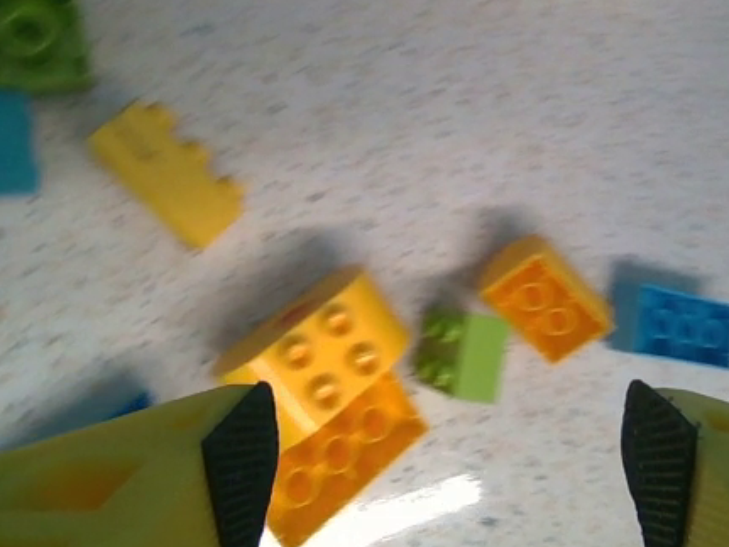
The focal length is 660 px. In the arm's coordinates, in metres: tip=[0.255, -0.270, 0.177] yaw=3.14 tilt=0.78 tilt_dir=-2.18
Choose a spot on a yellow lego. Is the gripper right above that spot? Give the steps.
Yellow lego: at (166, 171)
Where the gripper would land: (234, 332)
Error right in the image ~ -0.028 m
Error up in the image ~ 0.052 m
Image right, in the arm's axes = (cos(yaw), sin(yaw)) = (cos(3.14), sin(3.14)) = (-1.000, 0.002)
Image up, in the arm's axes = (-sin(yaw), cos(yaw)) = (-0.002, -1.000)
Move = error right * image right + error up * image up = -0.028 * (-1.000, 0.002) + 0.052 * (-0.002, -1.000) = (0.028, -0.052) m
Goal = tip + move = (0.255, -0.270) + (0.028, -0.052) = (0.283, -0.322) m
Distance to move = sqrt(0.028**2 + (-0.052)**2) = 0.059 m
Lined up (within 0.02 m)? 0.059 >= 0.02, so no
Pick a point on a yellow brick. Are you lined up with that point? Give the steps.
Yellow brick: at (335, 339)
Where the gripper would land: (234, 332)
Error right in the image ~ 0.025 m
Error up in the image ~ 0.000 m
Image right, in the arm's axes = (cos(yaw), sin(yaw)) = (cos(3.14), sin(3.14)) = (-1.000, 0.002)
Image up, in the arm's axes = (-sin(yaw), cos(yaw)) = (-0.002, -1.000)
Move = error right * image right + error up * image up = 0.025 * (-1.000, 0.002) + 0.000 * (-0.002, -1.000) = (-0.025, 0.000) m
Goal = tip + move = (0.255, -0.270) + (-0.025, 0.000) = (0.230, -0.270) m
Distance to move = sqrt((-0.025)**2 + 0.000**2) = 0.025 m
Lined up (within 0.02 m)? 0.025 >= 0.02, so no
